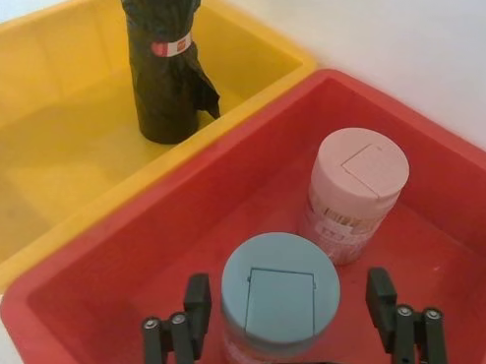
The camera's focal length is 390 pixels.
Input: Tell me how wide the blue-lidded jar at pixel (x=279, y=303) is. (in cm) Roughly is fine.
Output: The blue-lidded jar at pixel (x=279, y=303): about 5 cm.
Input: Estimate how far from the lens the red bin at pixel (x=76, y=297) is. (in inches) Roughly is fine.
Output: 7 in from the camera.
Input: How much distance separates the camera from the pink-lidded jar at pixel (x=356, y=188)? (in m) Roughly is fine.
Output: It's 0.20 m away.
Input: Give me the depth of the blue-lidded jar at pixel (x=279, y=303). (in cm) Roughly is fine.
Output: The camera is 15 cm from the blue-lidded jar at pixel (x=279, y=303).
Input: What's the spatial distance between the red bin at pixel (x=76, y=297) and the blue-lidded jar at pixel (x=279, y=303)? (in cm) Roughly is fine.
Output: Around 10 cm.
